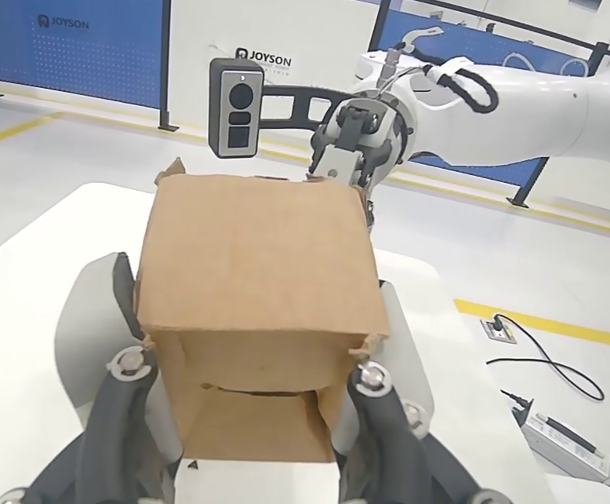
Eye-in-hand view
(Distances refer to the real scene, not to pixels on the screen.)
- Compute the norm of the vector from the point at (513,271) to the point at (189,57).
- A straight line from the point at (513,271) to the point at (189,57) would be 2.53 m long.
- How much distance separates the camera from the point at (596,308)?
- The photo places the point at (596,308) at a depth of 2.03 m.
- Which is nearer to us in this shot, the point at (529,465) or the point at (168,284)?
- Of the point at (529,465) and the point at (168,284), the camera is closer to the point at (168,284).
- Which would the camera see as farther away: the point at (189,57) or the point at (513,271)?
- Out of the point at (189,57) and the point at (513,271), the one further from the camera is the point at (189,57).
